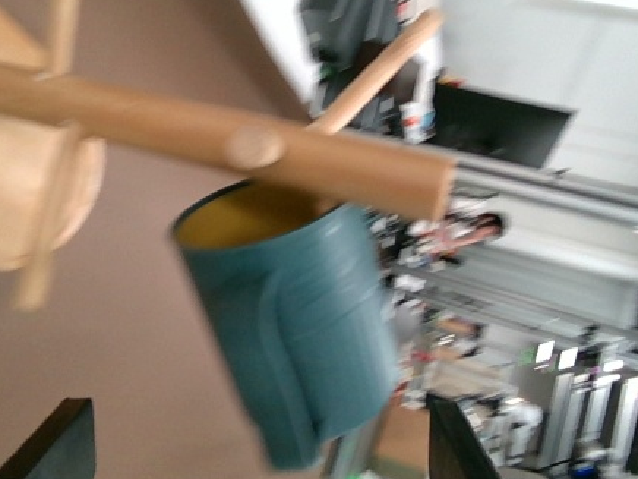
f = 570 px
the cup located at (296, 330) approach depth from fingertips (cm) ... 4.5
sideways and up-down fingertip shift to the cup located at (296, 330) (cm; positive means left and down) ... [-0.9, -1.0]
